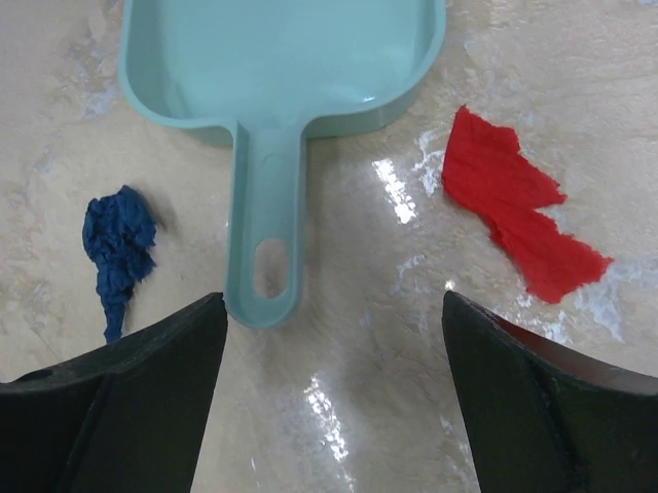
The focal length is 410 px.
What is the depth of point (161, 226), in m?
0.20
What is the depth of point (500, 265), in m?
0.17
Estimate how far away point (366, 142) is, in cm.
18.2
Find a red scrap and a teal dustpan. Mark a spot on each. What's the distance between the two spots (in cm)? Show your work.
Red scrap: pixel (487, 177), depth ≈ 17.1 cm
Teal dustpan: pixel (275, 72), depth ≈ 18.9 cm
Difference in the image plane ≈ 10.7 cm
Depth difference = 18.9 - 17.1 = 1.8 cm
Straight-line distance = sqrt(difference in the image plane^2 + depth difference^2) = sqrt(10.7^2 + 1.8^2) = 10.9 cm
